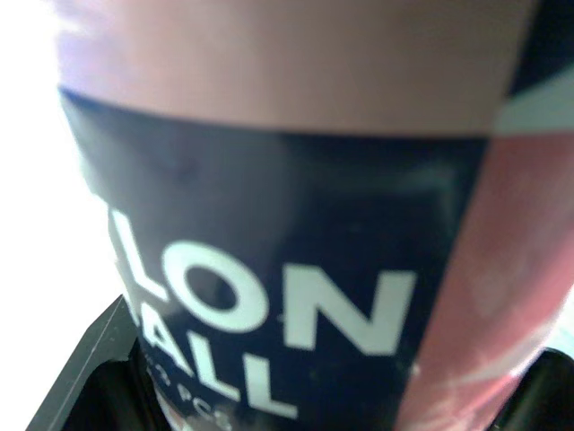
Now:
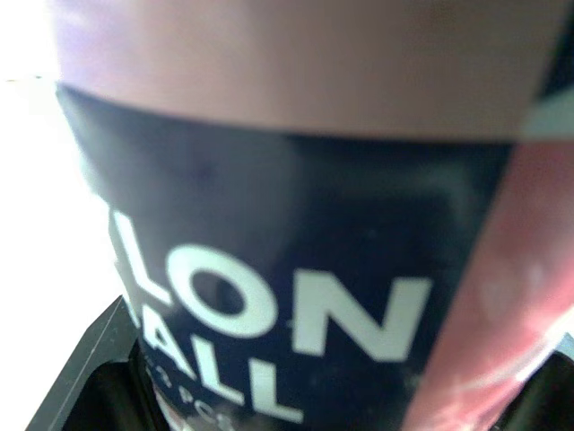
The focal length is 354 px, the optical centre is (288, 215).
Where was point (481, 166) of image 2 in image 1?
moved
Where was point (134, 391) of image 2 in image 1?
on the gripper
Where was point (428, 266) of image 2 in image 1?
moved
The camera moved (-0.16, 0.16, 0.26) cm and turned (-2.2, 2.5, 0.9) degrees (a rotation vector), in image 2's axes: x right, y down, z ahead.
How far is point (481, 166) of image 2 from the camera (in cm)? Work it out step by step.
In image 1: it moved, so can't triangulate
Depth ≈ 3.2 cm
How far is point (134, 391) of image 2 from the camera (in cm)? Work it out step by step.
In image 1: it moves with the camera, so can't triangulate
Depth ≈ 6.3 cm
